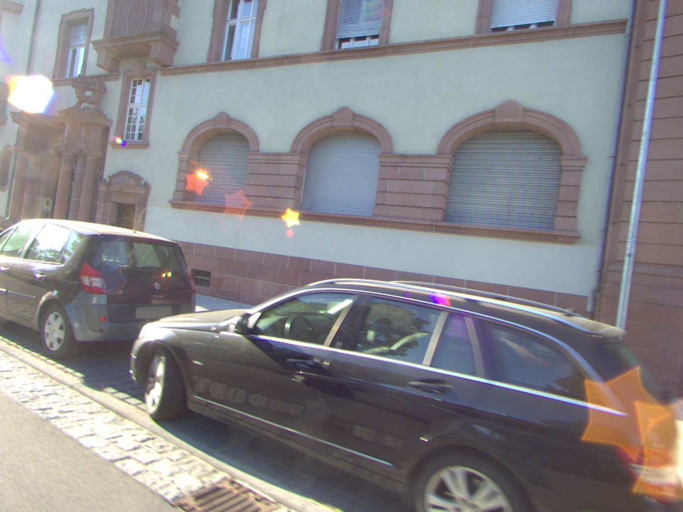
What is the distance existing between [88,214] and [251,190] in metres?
6.81

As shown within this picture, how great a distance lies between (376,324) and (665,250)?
683cm

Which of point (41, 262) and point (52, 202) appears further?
point (52, 202)

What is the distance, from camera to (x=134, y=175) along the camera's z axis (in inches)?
553

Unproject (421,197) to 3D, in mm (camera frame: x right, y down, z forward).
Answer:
(1868, -1294, 9767)

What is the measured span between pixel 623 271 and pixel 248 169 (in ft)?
30.5

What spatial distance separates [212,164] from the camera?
13157mm

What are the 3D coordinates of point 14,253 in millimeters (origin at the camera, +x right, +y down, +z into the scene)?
(-4466, -32, 5819)

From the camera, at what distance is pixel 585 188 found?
8395 millimetres

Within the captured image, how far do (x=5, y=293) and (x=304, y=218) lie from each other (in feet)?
21.8

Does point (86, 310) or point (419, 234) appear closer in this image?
point (86, 310)

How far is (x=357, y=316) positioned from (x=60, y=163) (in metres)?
17.6

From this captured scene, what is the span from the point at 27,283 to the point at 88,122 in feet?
37.4

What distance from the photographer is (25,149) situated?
15.8m

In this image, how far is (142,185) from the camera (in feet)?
45.1

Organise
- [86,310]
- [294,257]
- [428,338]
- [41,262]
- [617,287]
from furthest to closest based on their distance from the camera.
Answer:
[294,257]
[617,287]
[41,262]
[86,310]
[428,338]

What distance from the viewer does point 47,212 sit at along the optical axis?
1638 centimetres

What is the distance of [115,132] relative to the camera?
47.9ft

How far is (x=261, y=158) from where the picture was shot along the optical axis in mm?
11850

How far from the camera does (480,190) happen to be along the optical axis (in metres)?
9.64

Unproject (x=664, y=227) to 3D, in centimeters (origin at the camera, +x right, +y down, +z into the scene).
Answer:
(562, -48, 726)

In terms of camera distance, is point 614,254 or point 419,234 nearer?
point 614,254

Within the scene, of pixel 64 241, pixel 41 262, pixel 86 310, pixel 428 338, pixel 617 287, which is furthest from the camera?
pixel 617 287
